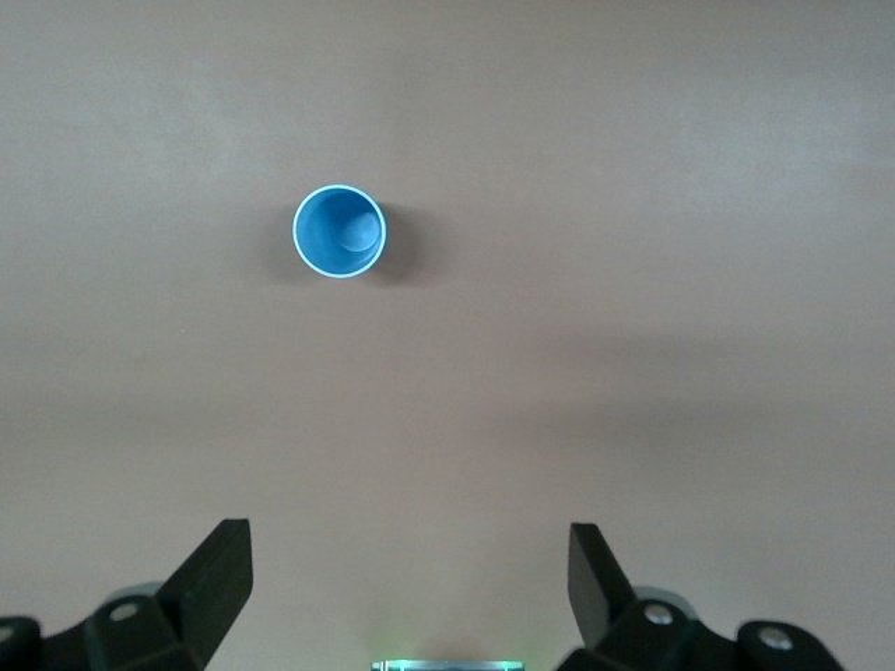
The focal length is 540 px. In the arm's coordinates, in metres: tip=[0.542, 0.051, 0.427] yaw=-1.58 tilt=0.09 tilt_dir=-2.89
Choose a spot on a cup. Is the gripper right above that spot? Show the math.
Cup: at (340, 222)
Going straight down, the gripper lands at: (428, 314)
Error right in the image ≈ -0.089 m
Error up in the image ≈ 0.098 m
Image right, in the arm's axes = (cos(yaw), sin(yaw)) = (cos(-1.58), sin(-1.58)) = (-0.009, -1.000)
Image up, in the arm's axes = (-sin(yaw), cos(yaw)) = (1.000, -0.009)
Move = error right × image right + error up × image up = -0.089 × (-0.009, -1.000) + 0.098 × (1.000, -0.009) = (0.099, 0.088) m
New position = tip + move = (0.542, 0.051) + (0.099, 0.088) = (0.641, 0.139) m
Length of the move = √(0.099² + 0.088²) = 0.132 m
Lined up (within 0.02 m)? 0.132 ≥ 0.02, so no
